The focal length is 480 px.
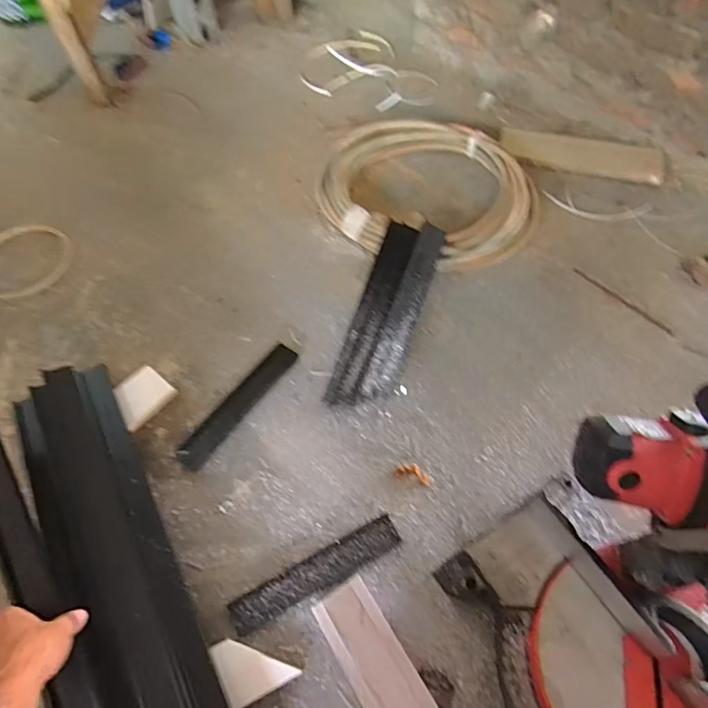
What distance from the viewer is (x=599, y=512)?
0.70 metres

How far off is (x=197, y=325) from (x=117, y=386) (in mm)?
178

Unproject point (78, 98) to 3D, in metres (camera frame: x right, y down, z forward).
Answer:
(-0.715, -0.662, 1.240)

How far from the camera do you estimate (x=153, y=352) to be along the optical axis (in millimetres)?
866

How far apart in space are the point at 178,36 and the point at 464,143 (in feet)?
3.04

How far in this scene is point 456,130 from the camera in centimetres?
109.2

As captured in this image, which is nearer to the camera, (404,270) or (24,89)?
(404,270)

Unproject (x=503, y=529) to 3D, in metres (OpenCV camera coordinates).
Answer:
(0.195, 0.229, 0.622)

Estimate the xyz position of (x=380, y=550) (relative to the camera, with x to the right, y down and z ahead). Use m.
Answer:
(0.037, 0.277, 0.672)

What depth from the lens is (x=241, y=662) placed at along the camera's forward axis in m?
0.60

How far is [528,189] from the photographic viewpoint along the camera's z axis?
1005mm

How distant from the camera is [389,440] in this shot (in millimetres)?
770

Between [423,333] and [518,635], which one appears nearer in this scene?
[518,635]

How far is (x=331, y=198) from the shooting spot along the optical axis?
3.362ft

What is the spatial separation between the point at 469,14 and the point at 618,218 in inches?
25.94

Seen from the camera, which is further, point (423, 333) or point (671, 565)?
point (423, 333)

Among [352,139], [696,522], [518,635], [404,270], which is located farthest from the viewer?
[352,139]

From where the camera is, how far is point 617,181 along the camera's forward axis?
1.04 m

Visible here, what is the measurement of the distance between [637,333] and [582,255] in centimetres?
18.4

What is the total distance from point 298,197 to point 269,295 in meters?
0.27

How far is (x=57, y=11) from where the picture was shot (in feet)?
3.42

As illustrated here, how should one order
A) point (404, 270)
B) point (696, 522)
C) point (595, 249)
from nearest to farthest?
1. point (696, 522)
2. point (404, 270)
3. point (595, 249)

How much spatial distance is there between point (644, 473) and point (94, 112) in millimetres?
1403
